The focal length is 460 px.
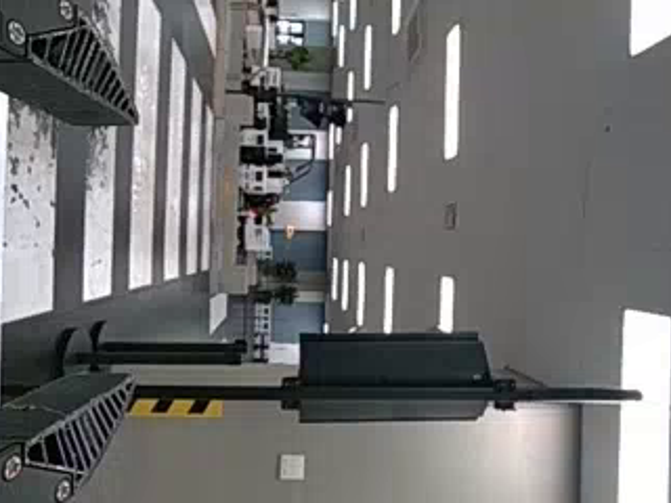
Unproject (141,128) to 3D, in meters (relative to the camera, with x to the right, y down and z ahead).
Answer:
(-1.433, -0.908, 3.239)

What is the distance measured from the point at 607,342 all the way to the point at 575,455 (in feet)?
2.20

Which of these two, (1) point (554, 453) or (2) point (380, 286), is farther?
(2) point (380, 286)

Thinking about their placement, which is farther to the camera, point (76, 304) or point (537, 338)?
point (537, 338)

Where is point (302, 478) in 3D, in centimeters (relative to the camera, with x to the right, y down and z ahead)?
(-17.0, 117.1, 232.1)

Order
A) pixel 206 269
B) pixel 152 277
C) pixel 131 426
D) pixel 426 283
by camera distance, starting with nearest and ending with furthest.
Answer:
pixel 131 426 < pixel 152 277 < pixel 426 283 < pixel 206 269

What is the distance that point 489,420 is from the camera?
2.45 meters

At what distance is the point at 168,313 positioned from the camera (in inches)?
164.81

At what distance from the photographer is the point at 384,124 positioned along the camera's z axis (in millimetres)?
7596

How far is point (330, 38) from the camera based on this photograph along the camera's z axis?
1139.5cm

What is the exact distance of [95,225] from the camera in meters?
2.49

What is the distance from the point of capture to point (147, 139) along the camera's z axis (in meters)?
3.40

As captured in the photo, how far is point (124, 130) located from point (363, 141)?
664.6cm

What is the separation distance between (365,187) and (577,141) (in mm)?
6377

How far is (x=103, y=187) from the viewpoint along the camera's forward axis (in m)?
2.59

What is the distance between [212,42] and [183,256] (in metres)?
3.16

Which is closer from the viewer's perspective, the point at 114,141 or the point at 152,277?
the point at 114,141

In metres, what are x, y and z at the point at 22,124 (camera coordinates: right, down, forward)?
(-1.281, -0.520, 1.745)

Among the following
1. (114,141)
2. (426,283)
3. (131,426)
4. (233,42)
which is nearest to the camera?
(131,426)

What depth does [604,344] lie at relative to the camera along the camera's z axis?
7.631ft

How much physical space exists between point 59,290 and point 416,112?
191.61 inches

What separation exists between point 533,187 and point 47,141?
2812 mm

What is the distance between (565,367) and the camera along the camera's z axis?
2.65 m
